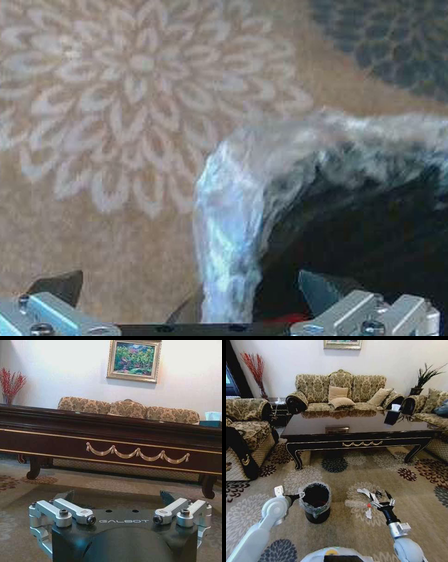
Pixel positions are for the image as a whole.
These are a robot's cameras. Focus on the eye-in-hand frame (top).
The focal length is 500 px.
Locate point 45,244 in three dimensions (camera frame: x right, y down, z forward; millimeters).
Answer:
(-176, 76, 474)

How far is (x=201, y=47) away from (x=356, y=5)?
302 millimetres

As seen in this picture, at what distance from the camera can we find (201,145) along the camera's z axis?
59.6 cm

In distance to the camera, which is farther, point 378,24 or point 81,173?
point 378,24

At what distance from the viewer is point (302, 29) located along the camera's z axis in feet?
2.51

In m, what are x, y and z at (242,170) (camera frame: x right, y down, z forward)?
(0.008, 0.001, 0.242)

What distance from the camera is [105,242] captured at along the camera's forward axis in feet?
1.62

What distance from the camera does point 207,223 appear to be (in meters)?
0.23

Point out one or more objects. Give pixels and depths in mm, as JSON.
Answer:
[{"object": "bin", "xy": [389, 224], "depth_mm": 334}]

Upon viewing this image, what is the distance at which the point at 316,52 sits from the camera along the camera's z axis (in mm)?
745

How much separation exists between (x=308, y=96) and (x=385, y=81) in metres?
0.14

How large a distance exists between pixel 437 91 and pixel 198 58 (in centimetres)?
36.1

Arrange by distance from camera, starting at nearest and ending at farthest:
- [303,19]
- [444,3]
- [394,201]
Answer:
[394,201] < [303,19] < [444,3]

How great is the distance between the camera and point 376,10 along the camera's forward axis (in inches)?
33.13

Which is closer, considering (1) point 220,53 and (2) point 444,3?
(1) point 220,53

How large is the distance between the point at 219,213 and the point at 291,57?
0.53 m

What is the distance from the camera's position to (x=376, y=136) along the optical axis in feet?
0.98

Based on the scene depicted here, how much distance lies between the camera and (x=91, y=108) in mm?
579
